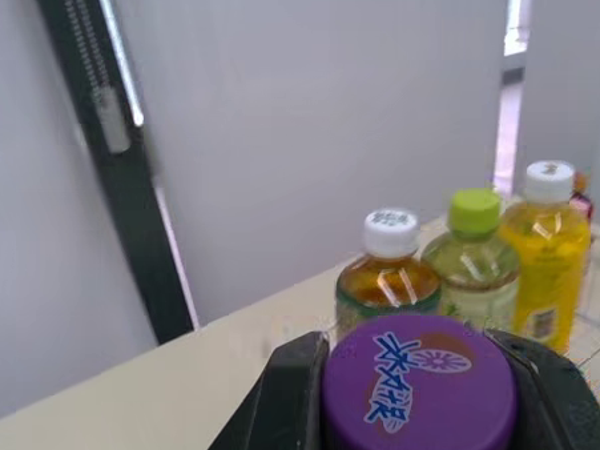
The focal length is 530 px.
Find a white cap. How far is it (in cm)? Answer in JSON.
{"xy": [390, 233], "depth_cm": 28.4}
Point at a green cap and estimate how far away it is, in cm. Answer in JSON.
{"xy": [472, 215], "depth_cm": 30.5}
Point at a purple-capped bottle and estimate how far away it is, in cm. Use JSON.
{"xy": [419, 390], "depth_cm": 7.9}
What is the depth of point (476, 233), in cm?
31.1
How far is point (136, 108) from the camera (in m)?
0.658
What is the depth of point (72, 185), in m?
0.682
